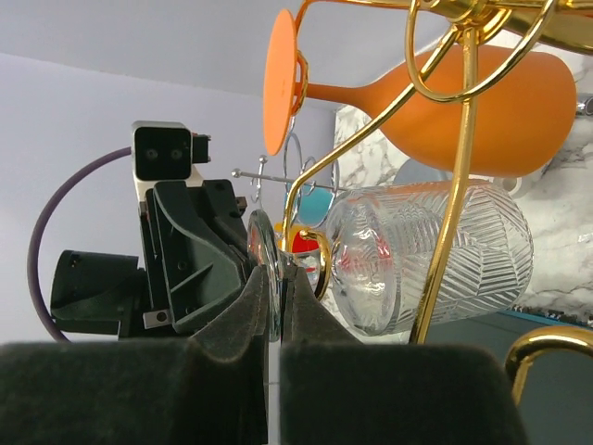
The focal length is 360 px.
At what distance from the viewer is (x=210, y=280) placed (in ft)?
0.66

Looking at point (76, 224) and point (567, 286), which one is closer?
point (567, 286)

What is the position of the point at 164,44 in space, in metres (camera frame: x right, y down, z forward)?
(-0.259, -0.345, 0.689)

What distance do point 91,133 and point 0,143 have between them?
0.17 m

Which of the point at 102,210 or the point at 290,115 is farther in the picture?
the point at 102,210

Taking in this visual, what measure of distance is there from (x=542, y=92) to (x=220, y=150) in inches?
31.11

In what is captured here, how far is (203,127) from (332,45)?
0.39 m

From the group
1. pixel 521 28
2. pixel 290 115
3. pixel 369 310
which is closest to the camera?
pixel 521 28

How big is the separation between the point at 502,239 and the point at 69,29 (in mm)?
793

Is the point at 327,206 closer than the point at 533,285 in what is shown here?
No

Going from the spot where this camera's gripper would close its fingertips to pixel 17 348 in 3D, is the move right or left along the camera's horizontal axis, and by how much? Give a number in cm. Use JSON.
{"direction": "left", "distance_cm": 2.0}

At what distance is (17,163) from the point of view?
761mm

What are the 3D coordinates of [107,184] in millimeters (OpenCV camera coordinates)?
(-438, -91, 820)

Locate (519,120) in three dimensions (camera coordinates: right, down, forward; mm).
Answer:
(121, -57, 197)

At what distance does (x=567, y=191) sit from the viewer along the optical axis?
0.38m

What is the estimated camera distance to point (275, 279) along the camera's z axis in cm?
12.4

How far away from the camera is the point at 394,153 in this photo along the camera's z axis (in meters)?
0.69

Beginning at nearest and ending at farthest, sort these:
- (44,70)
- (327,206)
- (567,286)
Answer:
(567,286), (327,206), (44,70)

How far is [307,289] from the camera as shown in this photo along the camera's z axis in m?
0.11

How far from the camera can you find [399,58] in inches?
27.15

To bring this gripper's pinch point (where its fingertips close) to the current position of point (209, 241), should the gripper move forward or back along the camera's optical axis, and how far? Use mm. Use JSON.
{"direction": "forward", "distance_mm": 47}

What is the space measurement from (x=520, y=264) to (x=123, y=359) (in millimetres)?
164

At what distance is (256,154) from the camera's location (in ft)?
3.08

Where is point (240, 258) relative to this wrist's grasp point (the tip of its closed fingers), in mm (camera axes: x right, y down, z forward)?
(-23, -4, 26)

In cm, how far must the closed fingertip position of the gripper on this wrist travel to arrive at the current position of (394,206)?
5.4

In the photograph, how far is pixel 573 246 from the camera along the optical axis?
0.37 meters

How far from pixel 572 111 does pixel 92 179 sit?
2.852 feet
